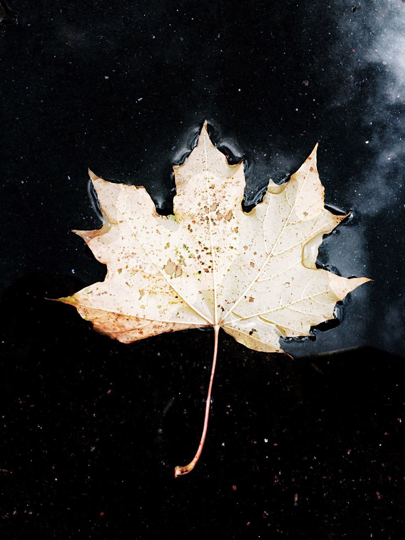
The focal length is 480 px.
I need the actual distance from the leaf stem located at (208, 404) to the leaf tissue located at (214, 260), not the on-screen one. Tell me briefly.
~2.9 inches
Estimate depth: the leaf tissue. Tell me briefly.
About 9.3 inches.
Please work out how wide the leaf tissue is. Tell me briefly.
Around 6.7 inches across.
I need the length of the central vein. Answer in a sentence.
It's about 3.7 inches long.
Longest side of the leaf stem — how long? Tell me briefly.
Somewhere around 3.1 inches.
